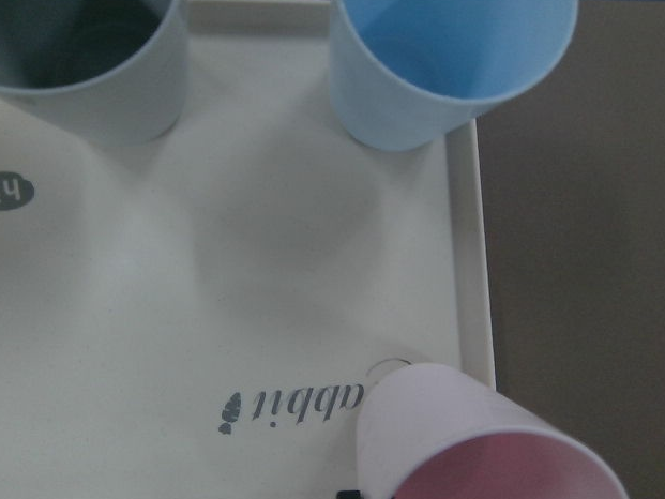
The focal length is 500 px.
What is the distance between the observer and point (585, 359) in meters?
0.23

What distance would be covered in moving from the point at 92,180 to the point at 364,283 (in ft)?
0.41

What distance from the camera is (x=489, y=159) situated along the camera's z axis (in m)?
0.24

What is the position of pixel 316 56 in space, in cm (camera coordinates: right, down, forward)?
(-0.7, -8.6, 22.3)

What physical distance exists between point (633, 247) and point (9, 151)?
28.5 centimetres

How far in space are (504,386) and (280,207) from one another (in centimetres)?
13.0

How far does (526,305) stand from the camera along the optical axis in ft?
0.76

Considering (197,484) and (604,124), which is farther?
(604,124)

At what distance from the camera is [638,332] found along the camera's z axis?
0.781ft

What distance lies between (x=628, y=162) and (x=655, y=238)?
4.0 centimetres

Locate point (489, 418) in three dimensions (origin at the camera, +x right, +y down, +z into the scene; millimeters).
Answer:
(49, 52, 154)

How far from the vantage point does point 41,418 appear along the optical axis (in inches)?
7.76

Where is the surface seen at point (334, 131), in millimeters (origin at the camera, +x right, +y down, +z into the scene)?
(1, -53, 222)

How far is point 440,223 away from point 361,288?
0.05 m

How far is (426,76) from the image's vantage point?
227 mm

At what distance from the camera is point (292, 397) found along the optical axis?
0.21 m

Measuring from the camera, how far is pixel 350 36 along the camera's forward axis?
0.14m

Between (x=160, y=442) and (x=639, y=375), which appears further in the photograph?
(x=639, y=375)

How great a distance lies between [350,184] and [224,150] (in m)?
0.06

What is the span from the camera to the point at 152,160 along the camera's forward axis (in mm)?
212
